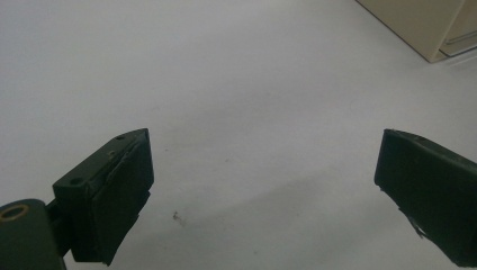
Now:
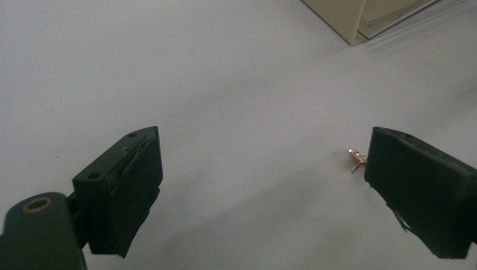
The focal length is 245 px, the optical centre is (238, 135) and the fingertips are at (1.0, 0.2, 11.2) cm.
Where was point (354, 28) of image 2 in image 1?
[438, 46]
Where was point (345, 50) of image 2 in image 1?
[423, 67]
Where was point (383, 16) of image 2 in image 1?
[466, 34]
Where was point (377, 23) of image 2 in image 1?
[460, 40]
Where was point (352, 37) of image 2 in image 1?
[433, 54]
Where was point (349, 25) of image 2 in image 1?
[431, 42]
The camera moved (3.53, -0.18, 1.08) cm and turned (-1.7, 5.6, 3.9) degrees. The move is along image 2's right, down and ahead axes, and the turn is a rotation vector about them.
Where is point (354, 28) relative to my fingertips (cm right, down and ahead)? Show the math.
Match in image 1: (438, 46)
Lens distortion: small
Without the rotation = (438, 46) rotated by (1.7, -5.6, -3.9) degrees = (397, 32)
Shift in x = 397 - 354 = 43 px
Pixels from centre = 397 - 238 = 159 px
Depth = (focal length * move right - pixels from centre * move ahead) / shift = (245 * 3.53 - 159 * 1.08) / 43 = (864.85 - 171.72) / 43 = 693.13 / 43 = 16.1 cm
Right of the camera = (x - centre x) * depth / focal length = (354 - 238) * 16.1 / 245 = 7.6 cm
Down from the camera = (y - centre y) * depth / focal length = (28 - 135) * 16.1 / 245 = -7.0 cm
From the fingertips = (right, down, depth) - fingertips = (7.6, -7.0, 16.1) - (1.0, 0.2, 11.2) = (6.6, -7.2, 4.9) cm
Between the fingers? no
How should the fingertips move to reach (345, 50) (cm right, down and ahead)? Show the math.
Match in image 1: (423, 67)
Lens distortion: small
Without the rotation = (423, 67) rotated by (1.7, -5.6, -3.9) degrees = (384, 53)
Shift in x = 384 - 345 = 39 px
Pixels from centre = 384 - 238 = 146 px
Depth = (focal length * move right - pixels from centre * move ahead) / shift = (245 * 3.53 - 146 * 1.08) / 39 = (864.85 - 157.68) / 39 = 707.17 / 39 = 18.1 cm
Right of the camera = (x - centre x) * depth / focal length = (345 - 238) * 18.1 / 245 = 7.9 cm
Down from the camera = (y - centre y) * depth / focal length = (50 - 135) * 18.1 / 245 = -6.3 cm
From the fingertips = (right, down, depth) - fingertips = (7.9, -6.3, 18.1) - (1.0, 0.2, 11.2) = (6.9, -6.5, 6.9) cm
Between the fingers? no
